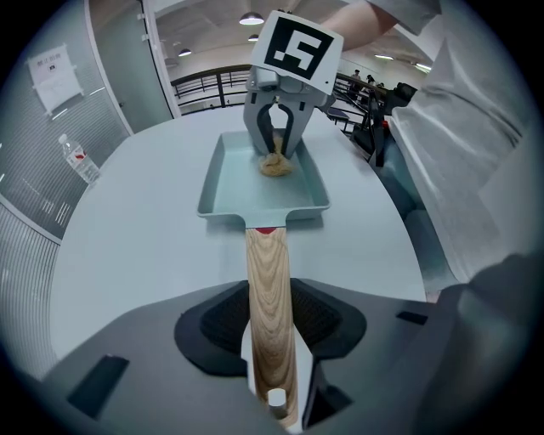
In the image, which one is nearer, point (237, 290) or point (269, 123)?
point (237, 290)

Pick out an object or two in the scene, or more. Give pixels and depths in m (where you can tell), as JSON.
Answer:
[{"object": "pan", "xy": [238, 183], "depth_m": 0.204}, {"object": "scrubber", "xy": [274, 166], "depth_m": 0.198}, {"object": "water bottle", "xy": [78, 156]}]

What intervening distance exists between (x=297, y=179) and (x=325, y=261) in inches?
5.41

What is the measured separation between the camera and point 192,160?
23.6 cm

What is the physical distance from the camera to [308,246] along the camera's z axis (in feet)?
0.514

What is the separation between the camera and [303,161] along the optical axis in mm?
216

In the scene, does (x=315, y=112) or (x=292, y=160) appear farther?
(x=315, y=112)

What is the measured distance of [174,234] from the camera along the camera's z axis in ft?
0.523

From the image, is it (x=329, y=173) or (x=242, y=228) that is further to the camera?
(x=329, y=173)

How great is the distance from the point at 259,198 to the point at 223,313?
154 millimetres

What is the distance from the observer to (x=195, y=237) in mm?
159

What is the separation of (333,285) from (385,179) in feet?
0.862

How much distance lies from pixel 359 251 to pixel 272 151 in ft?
0.671

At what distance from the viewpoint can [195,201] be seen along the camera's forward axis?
0.187 metres

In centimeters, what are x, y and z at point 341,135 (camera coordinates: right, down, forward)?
(20.9, -24.0, 30.1)

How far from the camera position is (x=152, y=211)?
0.573ft

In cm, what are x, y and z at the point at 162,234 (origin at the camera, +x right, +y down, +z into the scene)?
(-15.8, 2.3, 15.8)

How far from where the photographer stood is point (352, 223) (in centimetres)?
17.4
